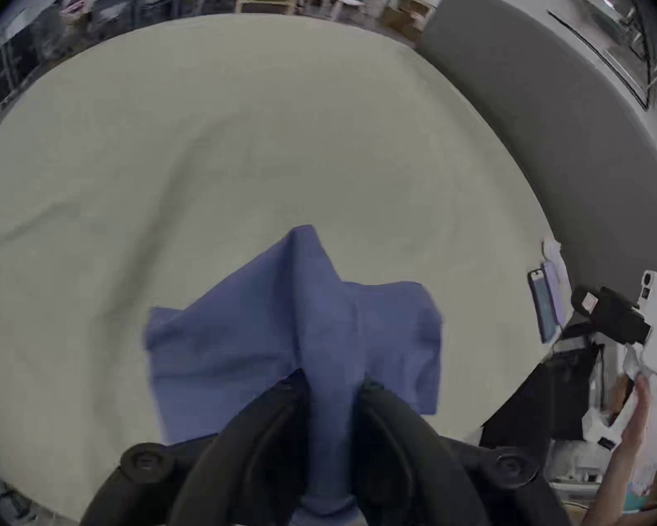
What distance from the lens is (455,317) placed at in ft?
0.926

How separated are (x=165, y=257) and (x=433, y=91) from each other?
2.721 feet

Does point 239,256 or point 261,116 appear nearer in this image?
point 239,256

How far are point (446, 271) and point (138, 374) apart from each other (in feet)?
1.300

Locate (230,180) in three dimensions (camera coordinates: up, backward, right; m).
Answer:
(0.102, -0.263, -0.121)

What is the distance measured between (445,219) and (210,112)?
419 mm

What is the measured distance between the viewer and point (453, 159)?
42.6 centimetres

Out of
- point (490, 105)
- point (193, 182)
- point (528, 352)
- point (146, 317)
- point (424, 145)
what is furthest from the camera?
point (490, 105)

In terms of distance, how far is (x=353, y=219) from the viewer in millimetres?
289

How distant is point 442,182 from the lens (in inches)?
14.93

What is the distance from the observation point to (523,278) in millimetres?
369

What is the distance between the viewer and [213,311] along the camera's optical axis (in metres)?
0.197

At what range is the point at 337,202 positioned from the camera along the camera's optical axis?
29.3cm

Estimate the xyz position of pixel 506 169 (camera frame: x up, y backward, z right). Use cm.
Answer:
(28.0, -52.2, 51.5)

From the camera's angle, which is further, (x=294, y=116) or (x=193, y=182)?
(x=294, y=116)

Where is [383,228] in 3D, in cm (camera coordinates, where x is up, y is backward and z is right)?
(4.4, -29.8, 7.1)

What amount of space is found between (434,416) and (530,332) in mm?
283

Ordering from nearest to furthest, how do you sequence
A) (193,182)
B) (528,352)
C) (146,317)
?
(146,317)
(193,182)
(528,352)

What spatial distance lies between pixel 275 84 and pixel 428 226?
392 mm

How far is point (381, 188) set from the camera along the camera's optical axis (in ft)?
1.063

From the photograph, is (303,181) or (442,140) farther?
(442,140)

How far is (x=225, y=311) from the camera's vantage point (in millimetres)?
198

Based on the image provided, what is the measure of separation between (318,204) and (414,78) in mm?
673
